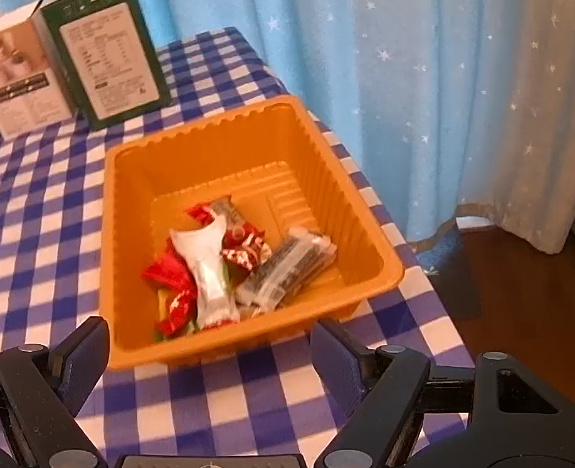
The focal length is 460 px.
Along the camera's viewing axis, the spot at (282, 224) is 0.45 metres out.
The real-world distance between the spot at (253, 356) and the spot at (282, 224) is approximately 0.14 metres.
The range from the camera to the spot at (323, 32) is 0.89 metres.
